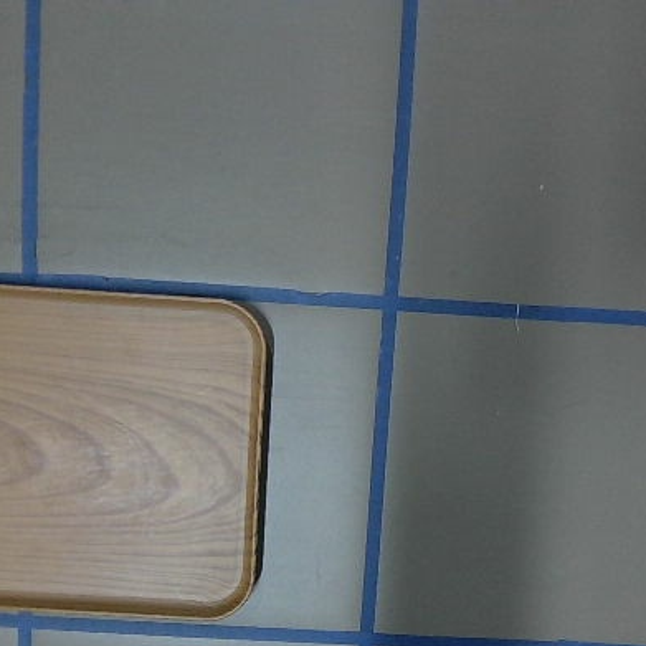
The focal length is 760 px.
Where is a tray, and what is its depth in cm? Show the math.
Position in the image: (48, 446)
Endpoints: (39, 608), (55, 290)
Apparent size = √((55 - 39)² + (608 - 290)²) = 318 px
Physical size ≈ 22.2 cm
Distance from the camera = focal length × physical size / apparent size = 760 × 22.2 / 318 = 53.1 cm
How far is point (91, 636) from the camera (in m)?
0.541
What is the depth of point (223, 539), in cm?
53.3
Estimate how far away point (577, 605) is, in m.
0.548
